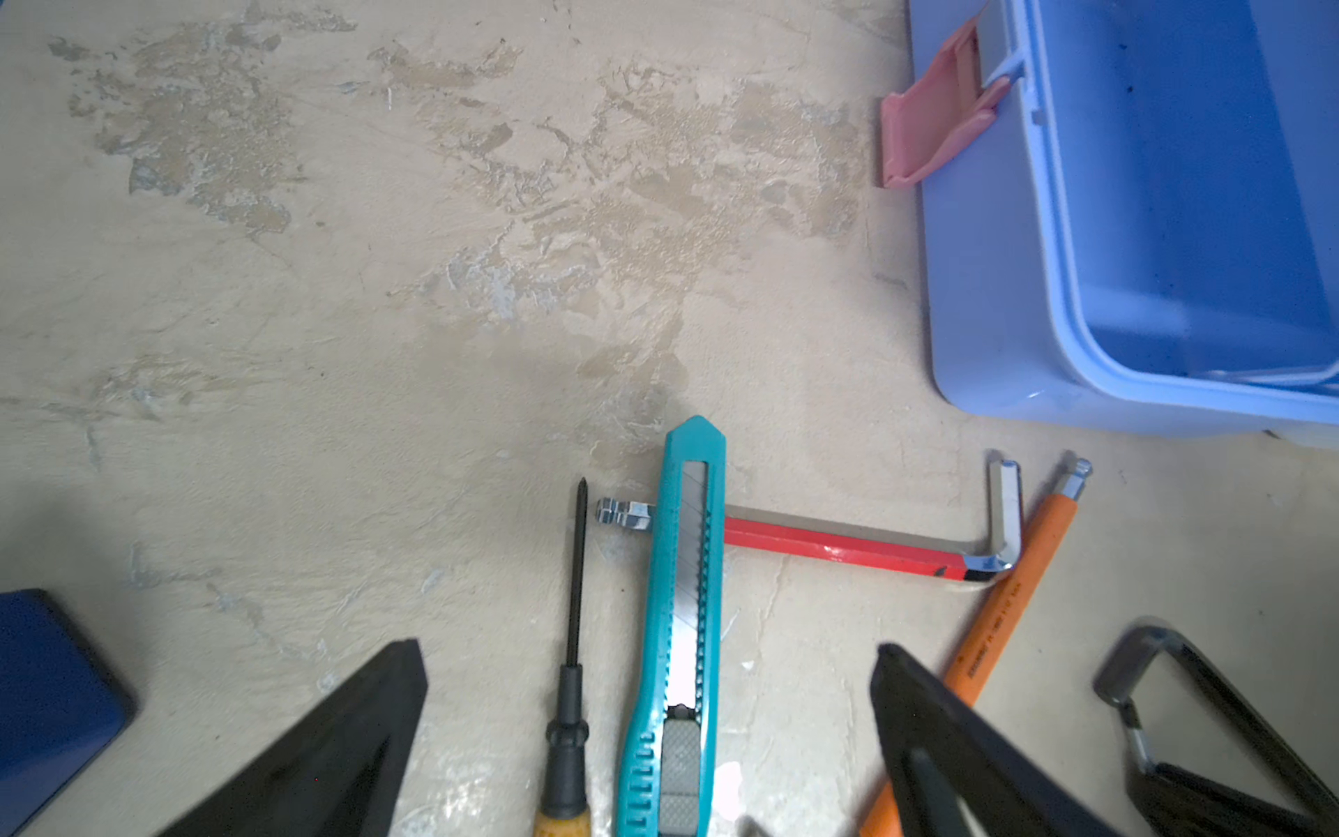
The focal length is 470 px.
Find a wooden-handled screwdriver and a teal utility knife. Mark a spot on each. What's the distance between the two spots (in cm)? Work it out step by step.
Wooden-handled screwdriver: at (569, 757), depth: about 16.3 cm
Teal utility knife: at (667, 771), depth: about 16.2 cm
Gap in the image plane: about 3.4 cm
Depth gap = 16.3 - 16.2 = 0.1 cm
Total distance = sqrt(gap in the image plane^2 + depth gap^2) = sqrt(3.4^2 + 0.1^2) = 3.4 cm
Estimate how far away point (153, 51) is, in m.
0.225
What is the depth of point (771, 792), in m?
0.179
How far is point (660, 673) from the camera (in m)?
0.168
